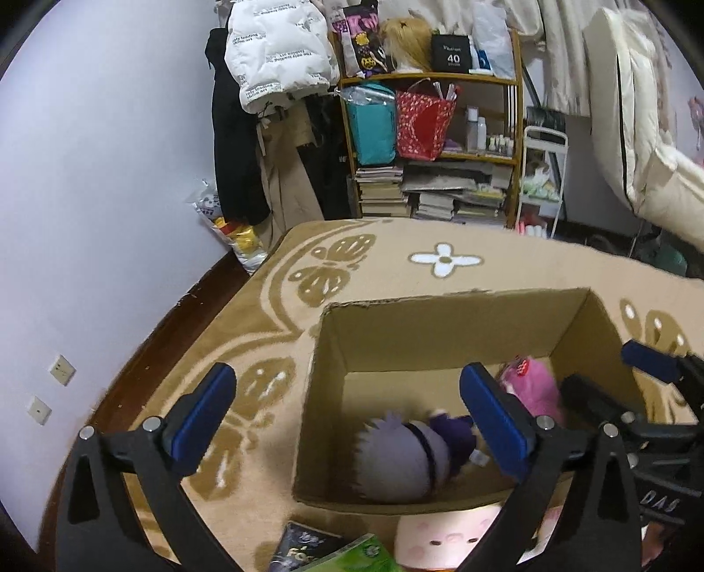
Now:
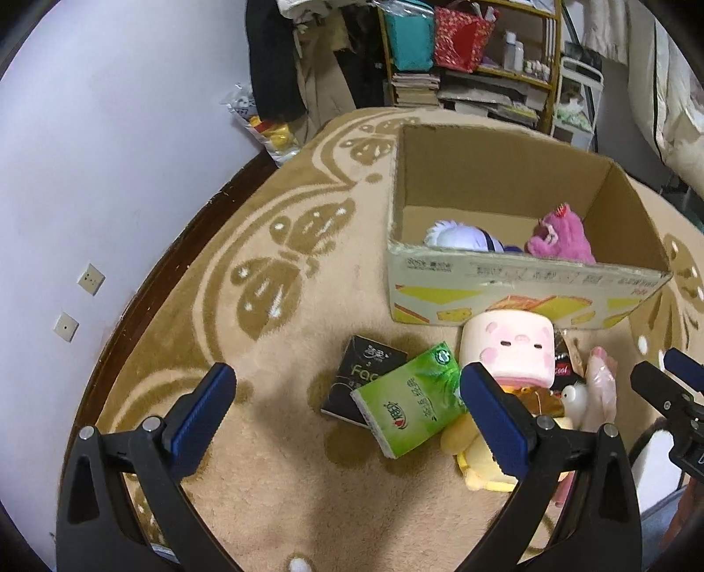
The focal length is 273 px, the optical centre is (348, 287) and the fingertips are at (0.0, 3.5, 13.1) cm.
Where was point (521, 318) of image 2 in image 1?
[456, 517]
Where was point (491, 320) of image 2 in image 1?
[422, 520]
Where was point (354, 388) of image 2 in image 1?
[291, 566]
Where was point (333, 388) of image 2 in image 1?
[272, 564]
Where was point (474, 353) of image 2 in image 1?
[404, 547]
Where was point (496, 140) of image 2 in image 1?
[443, 307]
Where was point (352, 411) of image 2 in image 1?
out of view
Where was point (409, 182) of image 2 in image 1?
[347, 355]
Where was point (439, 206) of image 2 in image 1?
[385, 370]
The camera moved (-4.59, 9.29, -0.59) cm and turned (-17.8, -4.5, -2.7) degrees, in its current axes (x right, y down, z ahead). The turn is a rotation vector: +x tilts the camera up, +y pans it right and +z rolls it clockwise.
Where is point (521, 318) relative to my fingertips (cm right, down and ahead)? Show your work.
In image 1: (456, 517)
Lens distortion: too large to triangulate
Estimated depth ≈ 16.6 cm
Right of the camera ≈ 12.5 cm
Down from the camera ≈ 2.2 cm
From the fingertips = (right, down, depth) - fingertips = (12.5, 2.2, 16.6) - (0.0, 3.5, 13.1) = (12.5, -1.3, 3.5) cm
Is that point where the fingertips would close? no
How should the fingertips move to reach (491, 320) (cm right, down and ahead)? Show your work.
In image 1: (422, 520)
Lens distortion: too large to triangulate
Estimated depth ≈ 17.6 cm
Right of the camera ≈ 10.4 cm
Down from the camera ≈ 2.4 cm
From the fingertips = (right, down, depth) - fingertips = (10.4, 2.4, 17.6) - (0.0, 3.5, 13.1) = (10.4, -1.1, 4.5) cm
Is that point where the fingertips would close? no
